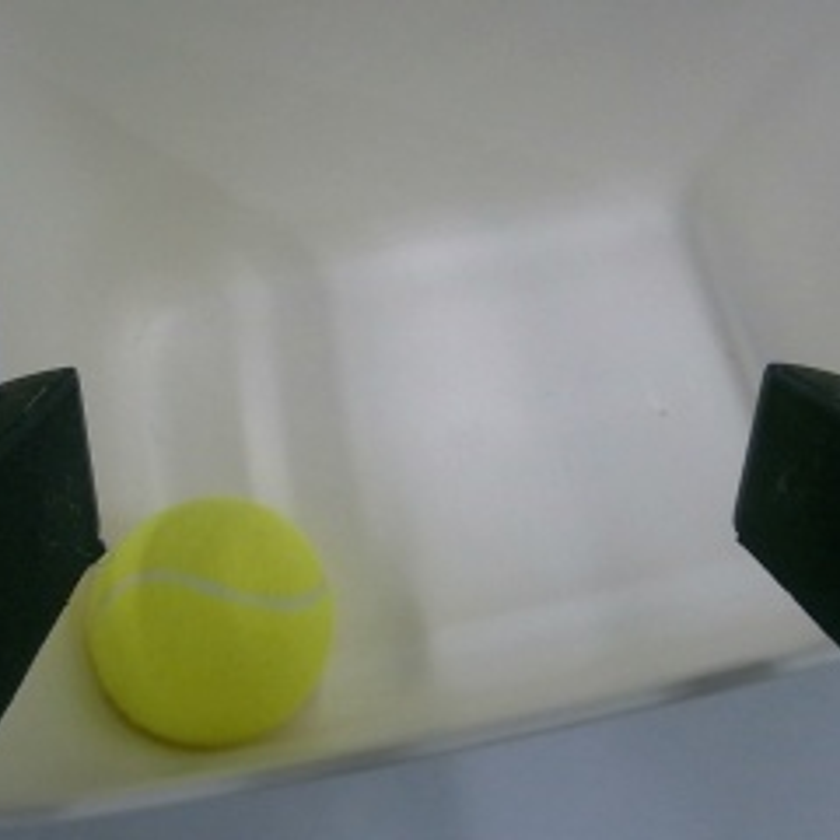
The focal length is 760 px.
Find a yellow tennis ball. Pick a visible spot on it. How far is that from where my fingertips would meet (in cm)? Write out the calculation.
Where the fingertips would meet: pixel (422, 463), depth ~ 11.2 cm
Yellow tennis ball: pixel (211, 617), depth ~ 20.5 cm
Forward = object depth - fingertip depth = 20.5 - 11.2 = 9.3 cm
Right of the fingertips ~ -4.9 cm
Down from the fingertips ~ 4.7 cm
Distance = sqrt(forward**2 + right**2 + down**2) = sqrt(9.3**2 + (-4.9)**2 + 4.7**2) = 11.5 cm
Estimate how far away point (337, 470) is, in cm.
27.3
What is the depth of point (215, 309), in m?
0.29
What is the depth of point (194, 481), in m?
0.27
